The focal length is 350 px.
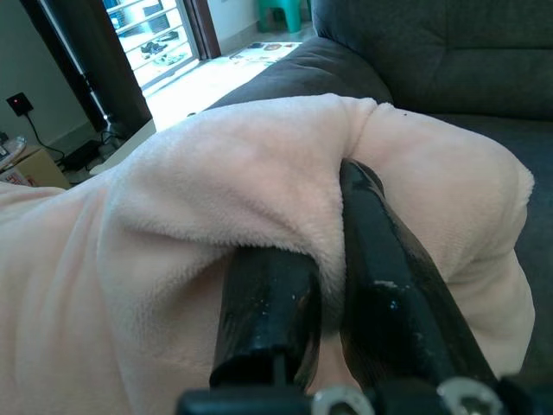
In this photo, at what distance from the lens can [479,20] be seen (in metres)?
0.627

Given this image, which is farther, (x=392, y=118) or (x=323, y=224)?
(x=392, y=118)

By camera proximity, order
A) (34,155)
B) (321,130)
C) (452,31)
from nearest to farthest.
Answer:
(321,130) < (452,31) < (34,155)

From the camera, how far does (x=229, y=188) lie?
64 millimetres

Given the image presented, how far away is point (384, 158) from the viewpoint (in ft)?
0.328

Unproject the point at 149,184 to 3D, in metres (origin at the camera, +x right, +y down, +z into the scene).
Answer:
(-0.026, -0.003, 0.071)

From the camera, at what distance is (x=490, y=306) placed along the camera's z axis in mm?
107

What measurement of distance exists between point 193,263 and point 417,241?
0.042 m

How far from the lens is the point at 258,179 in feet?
0.209

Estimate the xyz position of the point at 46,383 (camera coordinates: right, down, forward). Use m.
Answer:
(-0.065, 0.053, 0.097)

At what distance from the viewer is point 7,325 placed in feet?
0.344

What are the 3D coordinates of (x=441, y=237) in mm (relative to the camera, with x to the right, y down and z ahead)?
(40, 9, 82)

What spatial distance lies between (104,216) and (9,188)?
11.9 centimetres

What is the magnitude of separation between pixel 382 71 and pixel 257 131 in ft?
2.434

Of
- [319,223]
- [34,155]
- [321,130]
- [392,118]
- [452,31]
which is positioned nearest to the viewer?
[319,223]

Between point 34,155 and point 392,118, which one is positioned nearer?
point 392,118

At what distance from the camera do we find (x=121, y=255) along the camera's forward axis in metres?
0.074

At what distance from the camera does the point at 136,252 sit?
72mm

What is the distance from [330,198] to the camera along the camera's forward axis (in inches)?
2.62

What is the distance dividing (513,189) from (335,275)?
6.0cm

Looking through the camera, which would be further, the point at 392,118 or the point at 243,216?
the point at 392,118

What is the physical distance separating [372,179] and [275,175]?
3.3cm

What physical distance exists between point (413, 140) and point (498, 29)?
0.693m
